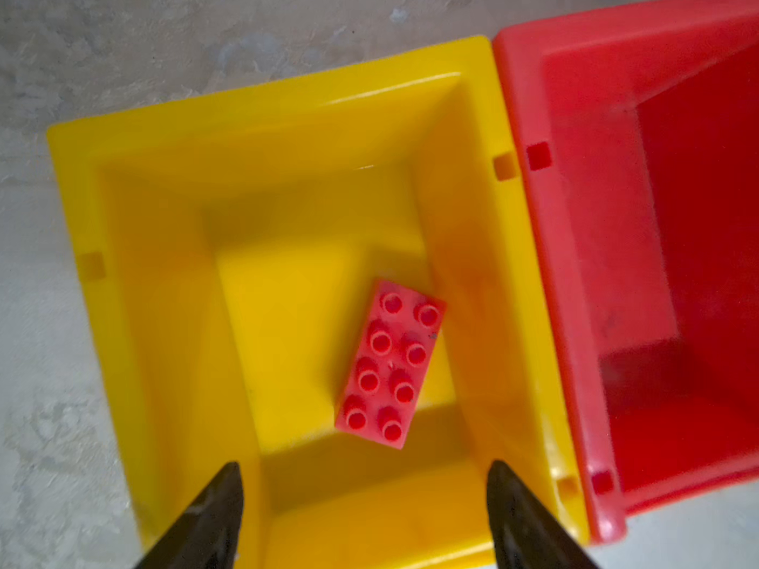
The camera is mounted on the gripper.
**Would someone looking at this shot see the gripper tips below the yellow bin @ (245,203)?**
yes

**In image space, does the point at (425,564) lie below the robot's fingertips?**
yes

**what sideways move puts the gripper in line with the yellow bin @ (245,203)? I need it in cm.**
5.6 to the left

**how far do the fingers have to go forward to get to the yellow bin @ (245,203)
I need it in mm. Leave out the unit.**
100

